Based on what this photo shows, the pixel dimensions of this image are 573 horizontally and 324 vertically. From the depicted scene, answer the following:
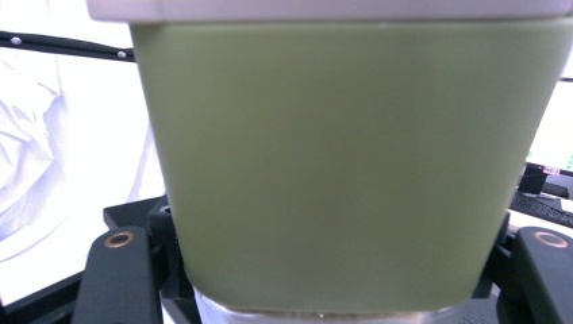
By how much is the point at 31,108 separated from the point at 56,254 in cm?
70.1

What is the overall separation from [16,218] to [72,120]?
49.8 centimetres

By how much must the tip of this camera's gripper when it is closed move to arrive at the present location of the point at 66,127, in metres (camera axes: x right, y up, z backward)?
(-1.060, 0.168, -1.283)

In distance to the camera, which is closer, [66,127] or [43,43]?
[43,43]

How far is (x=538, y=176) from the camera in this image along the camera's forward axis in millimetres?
1252

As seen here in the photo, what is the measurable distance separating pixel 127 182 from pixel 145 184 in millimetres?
93

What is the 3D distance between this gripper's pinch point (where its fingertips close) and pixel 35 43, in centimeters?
102.6

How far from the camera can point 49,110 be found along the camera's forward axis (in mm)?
1331

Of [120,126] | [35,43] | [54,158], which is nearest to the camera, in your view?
[35,43]

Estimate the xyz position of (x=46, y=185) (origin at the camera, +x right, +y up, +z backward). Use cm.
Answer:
(-113.4, -11.6, -137.7)

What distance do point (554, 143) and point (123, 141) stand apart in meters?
1.975

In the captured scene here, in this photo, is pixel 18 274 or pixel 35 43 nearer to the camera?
pixel 35 43

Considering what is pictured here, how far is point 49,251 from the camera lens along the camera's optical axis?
1.404 m

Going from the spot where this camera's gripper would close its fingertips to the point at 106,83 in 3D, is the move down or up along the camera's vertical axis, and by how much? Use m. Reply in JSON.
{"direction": "up", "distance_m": 0.404}

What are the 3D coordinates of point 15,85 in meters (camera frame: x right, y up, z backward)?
(-1.121, 0.313, -1.209)

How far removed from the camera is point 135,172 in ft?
5.340

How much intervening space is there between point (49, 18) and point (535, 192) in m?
2.163

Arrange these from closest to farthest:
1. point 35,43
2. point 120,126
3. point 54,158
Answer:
point 35,43 → point 54,158 → point 120,126

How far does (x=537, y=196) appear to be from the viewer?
125.4cm

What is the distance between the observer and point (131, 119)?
1.585 meters

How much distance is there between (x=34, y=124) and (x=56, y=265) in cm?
68.0

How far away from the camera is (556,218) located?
42.24 inches

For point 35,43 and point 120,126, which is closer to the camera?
point 35,43

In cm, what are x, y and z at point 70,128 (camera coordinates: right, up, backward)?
(-104.1, 15.7, -140.9)

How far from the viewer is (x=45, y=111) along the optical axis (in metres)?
1.312

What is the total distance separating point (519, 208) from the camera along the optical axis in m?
1.127
